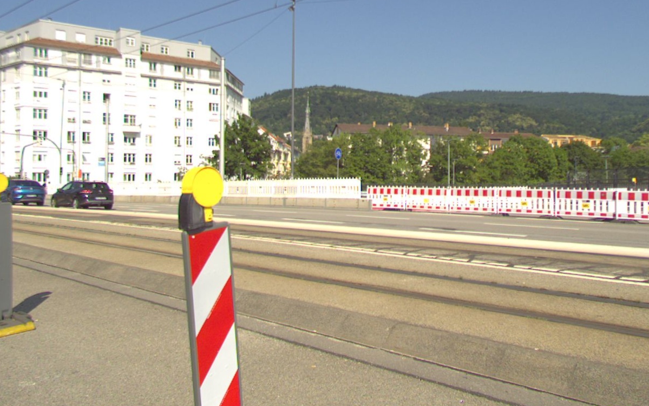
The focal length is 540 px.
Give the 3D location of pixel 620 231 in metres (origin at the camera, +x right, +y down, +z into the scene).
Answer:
(8.11, 0.76, 14.44)

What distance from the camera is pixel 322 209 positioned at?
2662 centimetres

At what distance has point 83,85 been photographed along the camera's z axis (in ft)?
255

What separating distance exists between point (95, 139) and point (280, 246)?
7683 centimetres

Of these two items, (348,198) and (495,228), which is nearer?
(495,228)

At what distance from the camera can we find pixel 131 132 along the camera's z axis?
80966mm

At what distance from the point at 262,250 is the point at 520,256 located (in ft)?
13.9

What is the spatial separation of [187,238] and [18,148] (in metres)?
75.3

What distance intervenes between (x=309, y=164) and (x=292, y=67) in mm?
45758

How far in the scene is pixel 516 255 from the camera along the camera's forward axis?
8436 mm

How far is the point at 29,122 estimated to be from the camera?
244 feet

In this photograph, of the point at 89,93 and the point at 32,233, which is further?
the point at 89,93

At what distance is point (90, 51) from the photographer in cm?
7900

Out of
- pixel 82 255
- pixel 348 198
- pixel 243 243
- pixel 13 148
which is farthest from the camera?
pixel 13 148

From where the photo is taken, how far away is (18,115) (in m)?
75.3

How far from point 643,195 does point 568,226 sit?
294 centimetres

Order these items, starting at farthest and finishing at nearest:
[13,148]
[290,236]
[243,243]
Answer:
[13,148] → [290,236] → [243,243]

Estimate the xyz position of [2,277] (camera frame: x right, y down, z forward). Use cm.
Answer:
(-462, 103, 815)

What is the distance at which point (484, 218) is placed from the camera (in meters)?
19.8

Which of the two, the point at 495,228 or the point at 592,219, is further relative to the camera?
the point at 592,219

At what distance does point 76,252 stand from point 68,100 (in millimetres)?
75924

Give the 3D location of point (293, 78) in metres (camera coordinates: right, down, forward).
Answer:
(-1.91, -7.43, 32.78)

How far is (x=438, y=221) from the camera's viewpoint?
1888 centimetres
